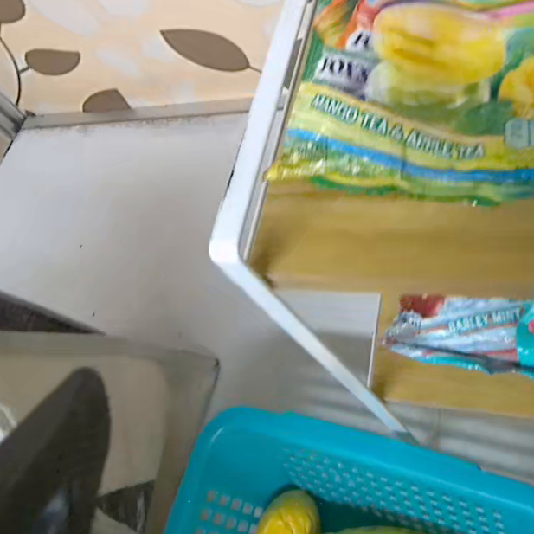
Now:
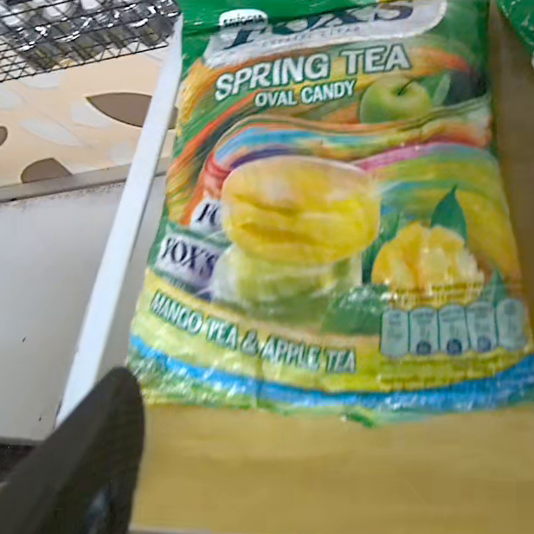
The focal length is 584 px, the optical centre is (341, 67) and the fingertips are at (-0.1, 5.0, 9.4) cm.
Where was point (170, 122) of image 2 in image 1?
out of view
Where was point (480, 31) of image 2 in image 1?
out of view
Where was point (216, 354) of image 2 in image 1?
[369, 138]
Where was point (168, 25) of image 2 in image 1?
out of view
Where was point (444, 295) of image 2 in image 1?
out of view
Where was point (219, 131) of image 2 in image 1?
out of view
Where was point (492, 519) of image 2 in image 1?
out of view
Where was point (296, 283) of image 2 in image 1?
[434, 96]
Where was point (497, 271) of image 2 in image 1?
out of view
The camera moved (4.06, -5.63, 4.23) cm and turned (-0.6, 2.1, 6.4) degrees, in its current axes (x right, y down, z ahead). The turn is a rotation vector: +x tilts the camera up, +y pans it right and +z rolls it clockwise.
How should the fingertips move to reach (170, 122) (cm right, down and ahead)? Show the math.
Match in image 1: out of view, so can't triangulate
Depth by eye: about 23.6 cm
Right of the camera: about -7.0 cm
Down from the camera: about 2.1 cm
Offset = (right, down, depth) - fingertips = (-7.0, 2.1, 23.6) - (-0.1, 5.0, 9.4) = (-6.9, -2.9, 14.2) cm
Is that point where the fingertips would close? no
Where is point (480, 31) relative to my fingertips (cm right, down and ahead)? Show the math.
Match in image 1: out of view, so can't triangulate
Depth by eye: about 20.8 cm
Right of the camera = (x - centre x) * depth / focal length = (480 - 341) * 20.8 / 584 = 5.0 cm
Down from the camera = (y - centre y) * depth / focal length = (31 - 67) * 20.8 / 584 = -1.3 cm
Offset = (right, down, depth) - fingertips = (5.0, -1.3, 20.8) - (-0.1, 5.0, 9.4) = (5.1, -6.3, 11.4) cm
Is that point where the fingertips would close? no
